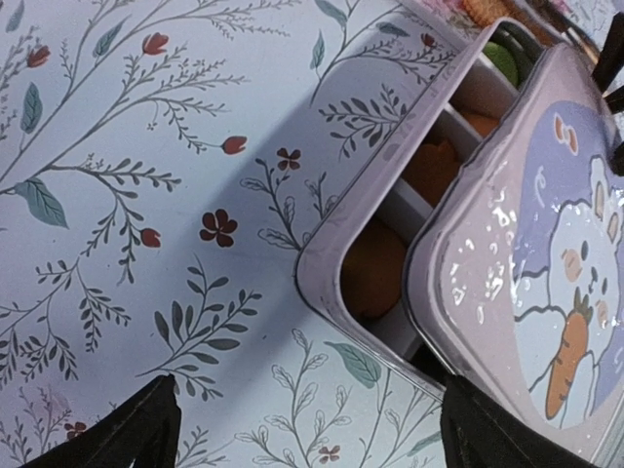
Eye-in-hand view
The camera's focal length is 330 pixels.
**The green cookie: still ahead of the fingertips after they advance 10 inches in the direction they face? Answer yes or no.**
No.

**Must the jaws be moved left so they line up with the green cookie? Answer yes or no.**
No.

